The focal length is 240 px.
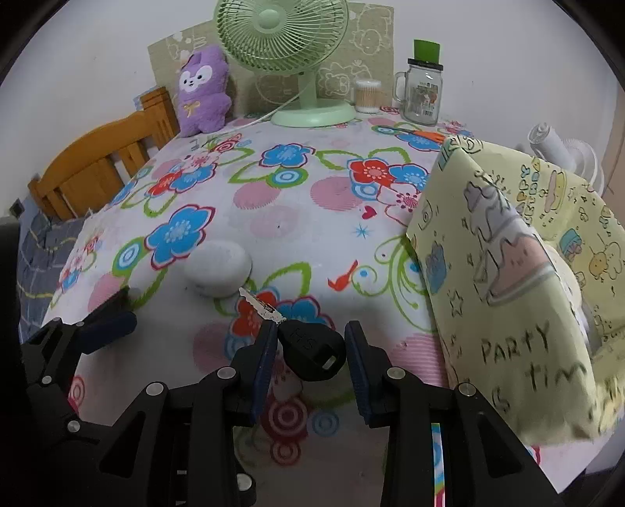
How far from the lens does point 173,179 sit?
30.6 cm

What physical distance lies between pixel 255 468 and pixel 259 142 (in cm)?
40.4

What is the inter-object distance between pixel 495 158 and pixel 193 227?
0.266m

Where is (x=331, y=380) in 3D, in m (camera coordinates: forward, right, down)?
(0.128, 0.012, 0.065)

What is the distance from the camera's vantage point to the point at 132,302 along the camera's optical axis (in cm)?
17.1

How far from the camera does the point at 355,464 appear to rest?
0.095m

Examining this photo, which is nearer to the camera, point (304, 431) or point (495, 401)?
point (495, 401)

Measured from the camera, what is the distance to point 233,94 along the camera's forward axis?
0.453 m

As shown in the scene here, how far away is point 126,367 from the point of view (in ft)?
0.436

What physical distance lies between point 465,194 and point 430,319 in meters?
0.088

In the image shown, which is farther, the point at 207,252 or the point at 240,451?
the point at 207,252

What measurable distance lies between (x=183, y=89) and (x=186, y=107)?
4.8cm

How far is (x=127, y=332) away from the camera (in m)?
0.139

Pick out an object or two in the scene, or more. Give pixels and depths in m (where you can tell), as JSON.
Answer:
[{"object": "small cotton-swab cup", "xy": [367, 101], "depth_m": 0.409}, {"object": "purple plush", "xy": [203, 91], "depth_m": 0.364}, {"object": "green lid", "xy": [427, 51]}, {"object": "key", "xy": [312, 346], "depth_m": 0.111}, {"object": "yellow wrapped box", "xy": [515, 281], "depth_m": 0.062}, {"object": "wooden chair", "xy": [102, 164]}]

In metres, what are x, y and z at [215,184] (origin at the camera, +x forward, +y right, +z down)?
(0.273, -0.119, -0.105)

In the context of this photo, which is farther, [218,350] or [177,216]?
[177,216]

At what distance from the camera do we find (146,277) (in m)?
0.188

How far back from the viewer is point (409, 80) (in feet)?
1.082
